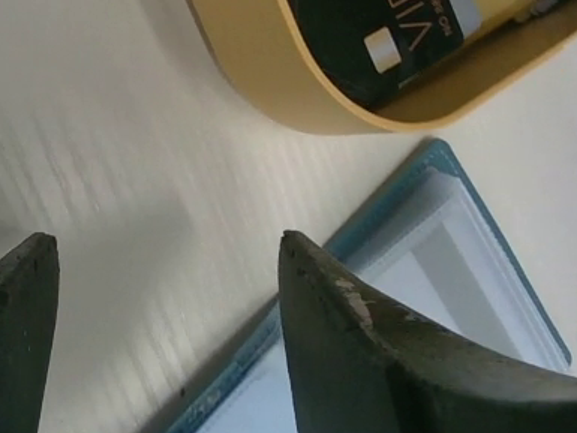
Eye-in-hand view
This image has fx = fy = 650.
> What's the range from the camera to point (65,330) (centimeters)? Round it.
15
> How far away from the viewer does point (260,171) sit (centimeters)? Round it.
18
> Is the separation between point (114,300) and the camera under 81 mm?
no
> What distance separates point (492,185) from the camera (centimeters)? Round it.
24
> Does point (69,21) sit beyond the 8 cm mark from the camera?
yes
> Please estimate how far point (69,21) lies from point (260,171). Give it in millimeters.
67
